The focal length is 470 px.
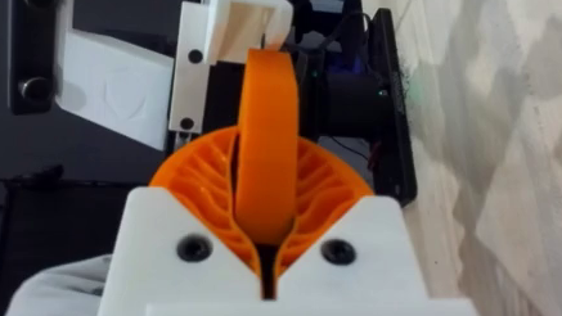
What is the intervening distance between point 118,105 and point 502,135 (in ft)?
0.784

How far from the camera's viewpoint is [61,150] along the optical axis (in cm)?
226.8

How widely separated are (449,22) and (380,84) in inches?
3.86

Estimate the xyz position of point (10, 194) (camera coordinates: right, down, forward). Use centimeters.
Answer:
(-84.3, 11.5, 143.4)

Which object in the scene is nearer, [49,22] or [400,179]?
[49,22]

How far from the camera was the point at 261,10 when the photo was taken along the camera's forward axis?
0.189 metres

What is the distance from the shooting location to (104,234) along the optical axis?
145.4cm

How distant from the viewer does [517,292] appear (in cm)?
28.3

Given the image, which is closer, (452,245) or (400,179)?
(452,245)

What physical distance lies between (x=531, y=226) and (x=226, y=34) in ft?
0.662

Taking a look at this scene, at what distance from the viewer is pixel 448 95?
366 mm

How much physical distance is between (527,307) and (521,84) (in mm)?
127

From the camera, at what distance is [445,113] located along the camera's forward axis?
0.370 m

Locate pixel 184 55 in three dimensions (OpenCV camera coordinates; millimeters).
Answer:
(-50, -53, 237)

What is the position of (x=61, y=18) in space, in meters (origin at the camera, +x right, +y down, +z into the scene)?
(-0.132, -0.084, 0.270)

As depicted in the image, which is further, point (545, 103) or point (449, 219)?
point (449, 219)

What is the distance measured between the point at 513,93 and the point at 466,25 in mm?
79

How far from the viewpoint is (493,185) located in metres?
0.309

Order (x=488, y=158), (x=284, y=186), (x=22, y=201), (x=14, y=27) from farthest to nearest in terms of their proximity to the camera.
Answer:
1. (x=22, y=201)
2. (x=488, y=158)
3. (x=14, y=27)
4. (x=284, y=186)

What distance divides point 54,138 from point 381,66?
85.46 inches

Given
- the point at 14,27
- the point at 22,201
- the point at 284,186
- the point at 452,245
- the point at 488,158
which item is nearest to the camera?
the point at 284,186

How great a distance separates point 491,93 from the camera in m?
0.312

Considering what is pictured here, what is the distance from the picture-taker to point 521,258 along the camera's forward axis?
28.0 cm
